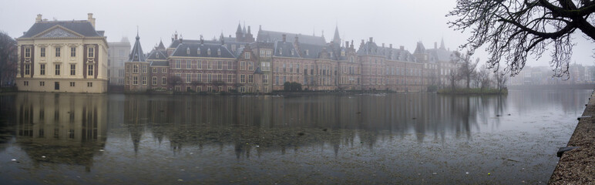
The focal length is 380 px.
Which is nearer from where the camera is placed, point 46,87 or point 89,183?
point 89,183

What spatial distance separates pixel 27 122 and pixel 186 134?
8.41 m

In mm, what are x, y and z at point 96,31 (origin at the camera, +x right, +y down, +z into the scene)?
(-33204, -10006, 63312)

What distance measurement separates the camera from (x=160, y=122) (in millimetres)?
17609

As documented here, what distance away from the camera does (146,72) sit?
225 feet

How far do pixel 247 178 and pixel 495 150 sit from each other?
735cm

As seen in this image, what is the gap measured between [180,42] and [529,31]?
67.3 m

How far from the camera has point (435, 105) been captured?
33.2 meters

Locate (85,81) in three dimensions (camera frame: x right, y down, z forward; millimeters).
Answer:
(-33989, -1789, 61281)

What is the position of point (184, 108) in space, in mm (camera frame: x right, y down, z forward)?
(-8244, 1154, 27953)

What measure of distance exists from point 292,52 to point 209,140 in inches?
2676

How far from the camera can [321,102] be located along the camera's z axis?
125ft

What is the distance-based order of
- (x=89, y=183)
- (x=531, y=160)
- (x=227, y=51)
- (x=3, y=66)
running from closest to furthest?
(x=89, y=183), (x=531, y=160), (x=3, y=66), (x=227, y=51)

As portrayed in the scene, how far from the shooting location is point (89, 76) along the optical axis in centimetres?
6156

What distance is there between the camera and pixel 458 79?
2778 inches

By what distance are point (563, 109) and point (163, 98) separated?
39.7 metres

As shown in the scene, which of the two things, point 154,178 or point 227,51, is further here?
point 227,51

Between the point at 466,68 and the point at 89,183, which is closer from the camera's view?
the point at 89,183

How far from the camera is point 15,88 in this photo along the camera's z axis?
2224 inches

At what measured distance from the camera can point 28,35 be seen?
62.6 metres

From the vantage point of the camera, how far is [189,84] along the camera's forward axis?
70125 millimetres

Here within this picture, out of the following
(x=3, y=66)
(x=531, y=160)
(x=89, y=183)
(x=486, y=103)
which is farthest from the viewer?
(x=3, y=66)

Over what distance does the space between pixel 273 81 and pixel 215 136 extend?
63370mm
